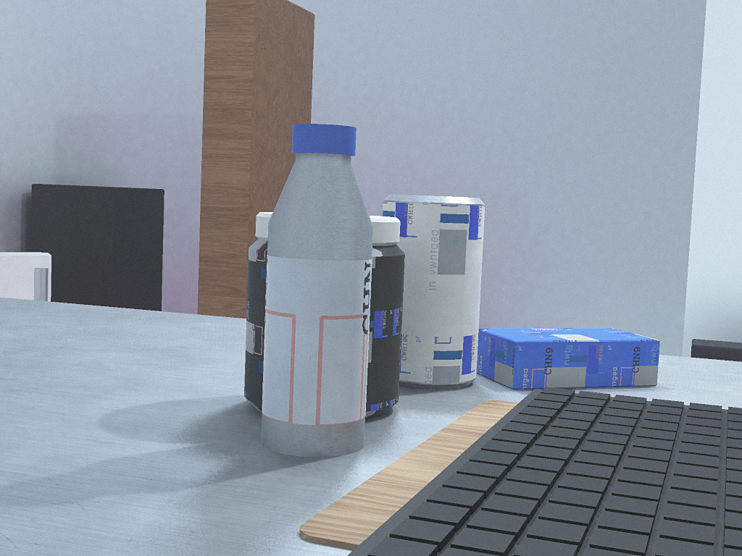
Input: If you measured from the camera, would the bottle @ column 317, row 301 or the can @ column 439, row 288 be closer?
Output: That's the bottle.
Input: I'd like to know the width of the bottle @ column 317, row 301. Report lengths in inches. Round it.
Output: Around 2 in, I'd say.
